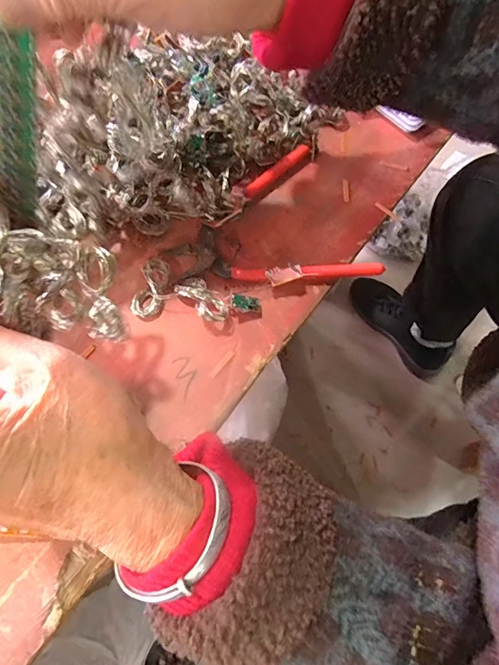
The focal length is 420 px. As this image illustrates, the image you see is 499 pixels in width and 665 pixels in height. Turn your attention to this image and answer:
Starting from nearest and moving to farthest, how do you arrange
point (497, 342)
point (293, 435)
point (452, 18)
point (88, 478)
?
point (88, 478)
point (452, 18)
point (497, 342)
point (293, 435)

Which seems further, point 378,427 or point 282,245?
point 378,427

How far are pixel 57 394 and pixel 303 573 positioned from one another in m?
0.123

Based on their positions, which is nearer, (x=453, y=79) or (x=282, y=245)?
(x=453, y=79)

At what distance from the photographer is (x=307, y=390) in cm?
81.8

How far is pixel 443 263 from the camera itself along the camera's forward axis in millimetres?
521

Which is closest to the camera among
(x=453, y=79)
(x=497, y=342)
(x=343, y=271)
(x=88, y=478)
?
(x=88, y=478)

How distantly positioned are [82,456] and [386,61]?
8.86 inches

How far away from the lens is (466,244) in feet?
1.587

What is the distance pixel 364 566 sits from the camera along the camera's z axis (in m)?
0.206

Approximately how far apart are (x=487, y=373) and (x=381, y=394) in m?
0.377

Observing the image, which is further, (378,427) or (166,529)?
(378,427)

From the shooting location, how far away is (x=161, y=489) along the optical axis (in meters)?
0.162

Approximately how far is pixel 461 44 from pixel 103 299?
0.223 m

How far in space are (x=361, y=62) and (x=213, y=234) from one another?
147 millimetres

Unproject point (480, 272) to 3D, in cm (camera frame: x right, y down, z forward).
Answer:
(27.5, -7.2, 50.4)

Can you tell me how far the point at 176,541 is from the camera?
0.165m

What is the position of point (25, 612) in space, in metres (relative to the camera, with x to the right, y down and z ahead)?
(-0.119, 0.149, 0.229)

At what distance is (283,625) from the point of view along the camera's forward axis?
0.175 metres

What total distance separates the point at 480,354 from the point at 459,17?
337mm

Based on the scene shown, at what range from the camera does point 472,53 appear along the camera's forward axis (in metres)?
0.207

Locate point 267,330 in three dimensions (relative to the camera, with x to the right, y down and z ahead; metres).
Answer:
(0.012, -0.002, 0.289)

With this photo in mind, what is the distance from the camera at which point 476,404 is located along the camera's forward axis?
0.266 meters
